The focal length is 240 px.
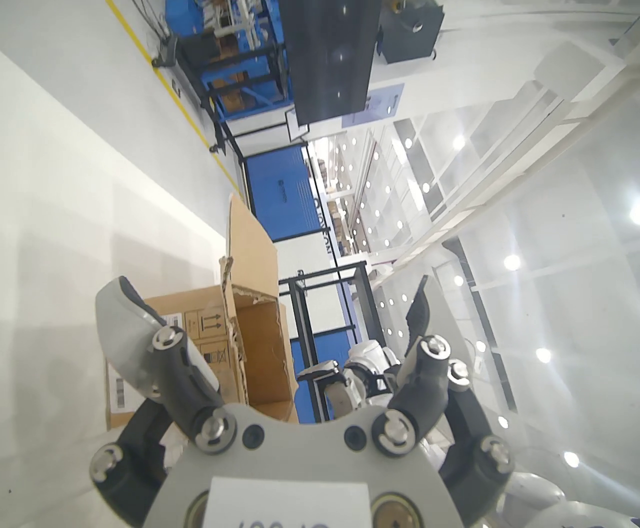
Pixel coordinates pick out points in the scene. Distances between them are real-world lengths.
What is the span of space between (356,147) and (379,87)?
2.531 meters

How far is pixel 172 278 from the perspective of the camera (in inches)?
17.17

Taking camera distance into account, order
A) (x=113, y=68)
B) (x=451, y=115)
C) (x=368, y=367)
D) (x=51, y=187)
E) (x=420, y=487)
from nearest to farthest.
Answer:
(x=420, y=487) < (x=51, y=187) < (x=368, y=367) < (x=113, y=68) < (x=451, y=115)

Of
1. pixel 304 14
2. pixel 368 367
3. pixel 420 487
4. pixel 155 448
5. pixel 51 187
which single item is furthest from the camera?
pixel 304 14

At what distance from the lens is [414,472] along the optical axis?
5.0 centimetres

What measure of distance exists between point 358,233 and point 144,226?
20.254 ft

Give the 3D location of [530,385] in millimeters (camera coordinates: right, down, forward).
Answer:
(4421, 2297, 4395)

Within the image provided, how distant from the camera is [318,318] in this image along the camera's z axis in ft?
10.639

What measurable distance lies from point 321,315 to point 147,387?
3.231m

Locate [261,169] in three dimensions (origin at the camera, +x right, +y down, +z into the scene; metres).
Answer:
(-0.718, -1.588, 3.826)

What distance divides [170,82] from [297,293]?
7.233 feet

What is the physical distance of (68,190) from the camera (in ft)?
0.847

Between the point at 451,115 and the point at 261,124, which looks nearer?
the point at 261,124

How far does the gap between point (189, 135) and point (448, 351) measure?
8.867 ft

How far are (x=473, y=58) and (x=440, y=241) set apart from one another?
138.99 inches

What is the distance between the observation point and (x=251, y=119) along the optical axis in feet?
10.823

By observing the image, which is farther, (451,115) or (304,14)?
(451,115)

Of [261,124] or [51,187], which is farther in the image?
[261,124]

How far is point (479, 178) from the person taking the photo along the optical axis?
4.163 metres

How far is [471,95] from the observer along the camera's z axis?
3.207m

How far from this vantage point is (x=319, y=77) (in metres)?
2.291

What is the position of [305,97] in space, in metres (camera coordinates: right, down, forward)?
(-0.001, -1.804, 2.464)

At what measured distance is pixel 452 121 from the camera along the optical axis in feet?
13.617
